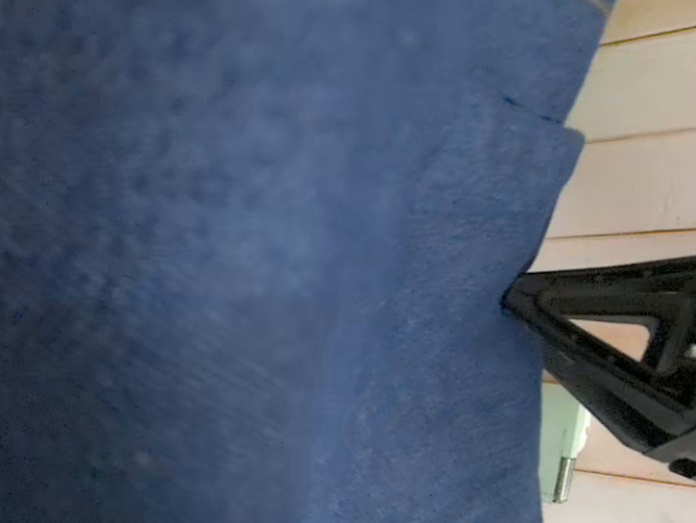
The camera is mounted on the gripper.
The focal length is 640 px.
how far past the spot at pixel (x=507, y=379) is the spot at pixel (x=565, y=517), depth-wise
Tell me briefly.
Roughly 34.3 cm.

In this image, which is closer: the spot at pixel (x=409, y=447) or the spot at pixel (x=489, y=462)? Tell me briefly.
Going with the spot at pixel (x=409, y=447).

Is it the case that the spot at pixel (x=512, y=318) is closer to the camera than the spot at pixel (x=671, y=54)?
Yes

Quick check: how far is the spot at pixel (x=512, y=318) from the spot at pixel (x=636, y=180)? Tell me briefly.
The distance is about 36.2 cm.

